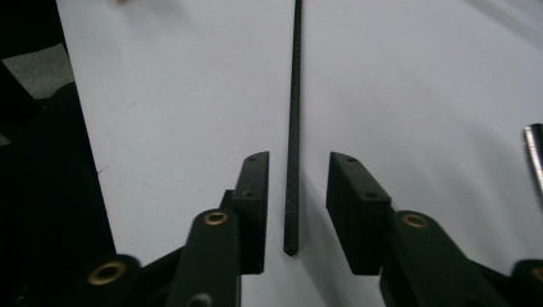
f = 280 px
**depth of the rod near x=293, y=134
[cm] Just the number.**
14.3

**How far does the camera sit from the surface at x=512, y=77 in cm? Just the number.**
13.7

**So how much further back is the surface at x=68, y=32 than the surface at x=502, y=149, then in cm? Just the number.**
10.0

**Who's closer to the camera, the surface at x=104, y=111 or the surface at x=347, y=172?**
surface at x=347, y=172

